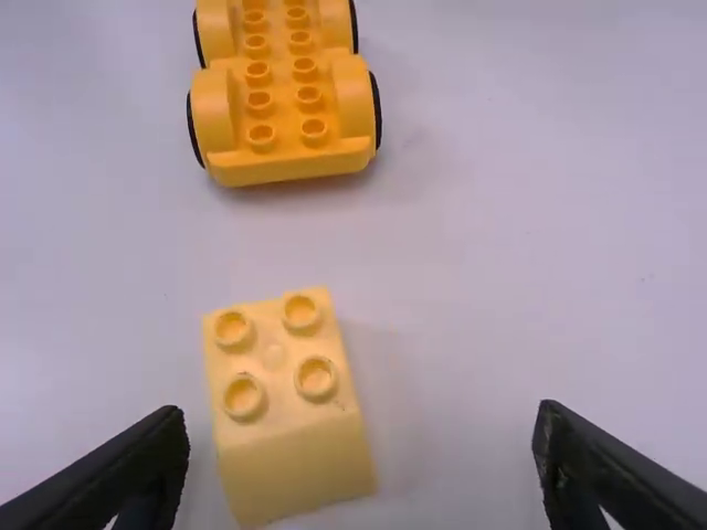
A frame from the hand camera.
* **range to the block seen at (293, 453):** 9 centimetres
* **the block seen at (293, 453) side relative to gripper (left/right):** left
